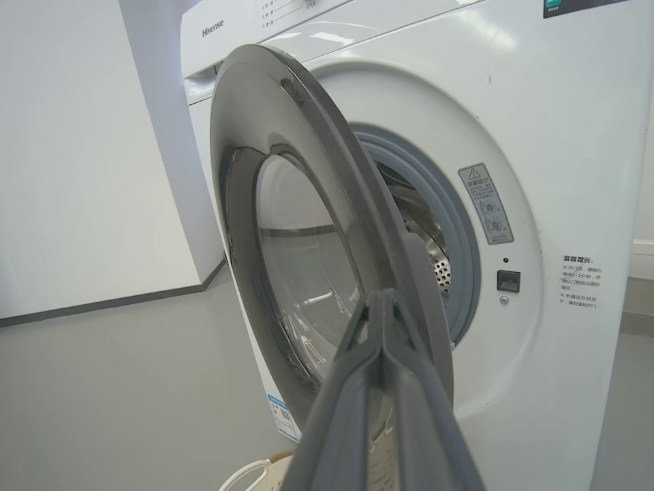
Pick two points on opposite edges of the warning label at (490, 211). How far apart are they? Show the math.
Physical span ≈ 7.9 cm
Opposite edges: (471, 166), (504, 243)
Span in pixels = √((504 − 471)² + (243 − 166)²) = 84 px
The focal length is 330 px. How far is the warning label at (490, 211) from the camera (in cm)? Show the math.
Distance from the camera = focal length × physical span / span in pixels = 330 × 7.9 / 84 = 31.0 cm
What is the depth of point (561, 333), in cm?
29.7
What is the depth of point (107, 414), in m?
0.85
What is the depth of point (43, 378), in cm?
103.0
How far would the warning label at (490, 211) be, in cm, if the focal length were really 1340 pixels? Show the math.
Distance from the camera = focal length × physical span / span in pixels = 1340 × 7.9 / 84 = 126.0 cm
